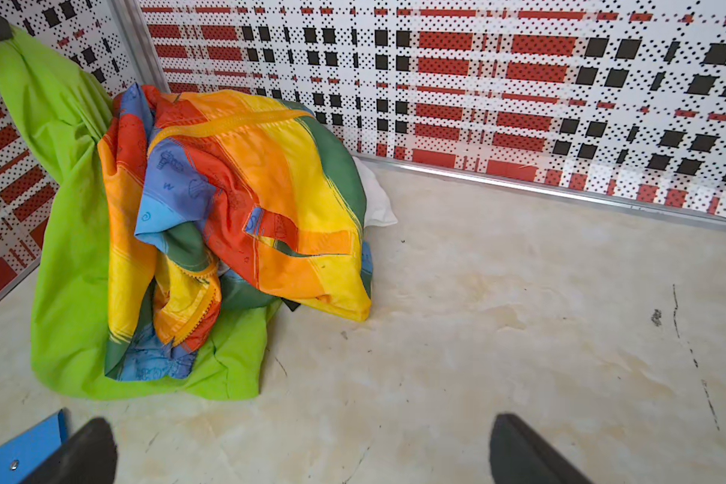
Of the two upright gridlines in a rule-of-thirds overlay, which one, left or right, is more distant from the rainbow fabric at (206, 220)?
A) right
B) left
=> A
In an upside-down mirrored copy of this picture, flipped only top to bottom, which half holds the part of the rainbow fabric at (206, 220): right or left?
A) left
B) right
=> A
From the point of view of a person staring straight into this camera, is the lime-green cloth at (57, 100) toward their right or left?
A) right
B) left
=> A
